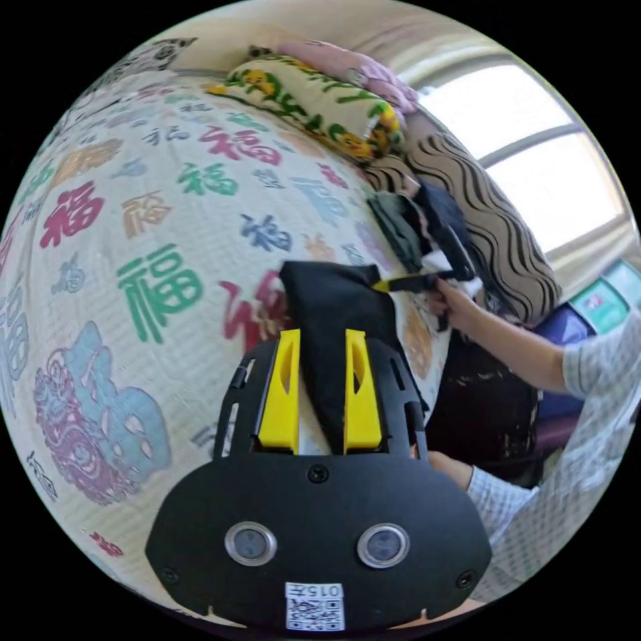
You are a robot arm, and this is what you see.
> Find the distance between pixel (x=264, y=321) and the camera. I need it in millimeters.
272 millimetres
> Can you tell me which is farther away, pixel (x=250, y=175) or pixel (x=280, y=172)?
pixel (x=280, y=172)
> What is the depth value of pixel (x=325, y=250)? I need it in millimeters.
407 millimetres
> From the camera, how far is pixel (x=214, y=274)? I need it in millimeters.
240 millimetres
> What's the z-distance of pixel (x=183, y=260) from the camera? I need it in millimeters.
214 millimetres
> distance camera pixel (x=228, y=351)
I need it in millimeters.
228 millimetres
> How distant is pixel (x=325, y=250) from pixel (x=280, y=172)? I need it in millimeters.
274 millimetres
